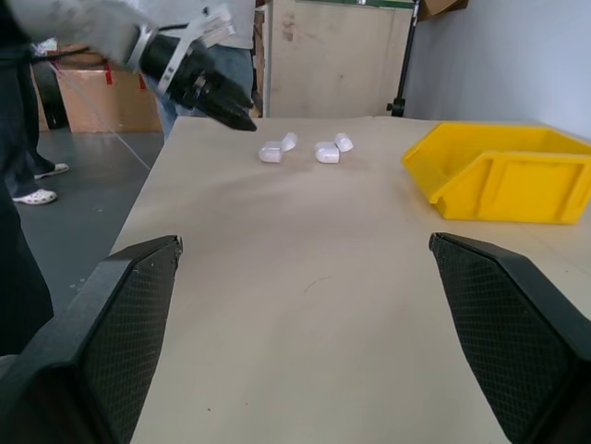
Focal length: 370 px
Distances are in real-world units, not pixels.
the spot at pixel <295, 326> to the spot at pixel <270, 373> straight line:
4.1 centimeters
depth of the spot at pixel <503, 155>:
35.9 centimeters
estimated depth of the spot at pixel <163, 54>:
37.9 centimeters
far object the spot at pixel <295, 326> vs the spot at pixel <239, 262>:
The spot at pixel <239, 262>
viewer distance to the spot at pixel <270, 373>:
21.1 centimeters
distance from camera to the spot at pixel <290, 141>:
51.5 centimeters
estimated depth of the spot at pixel <280, 92>:
107.3 centimeters
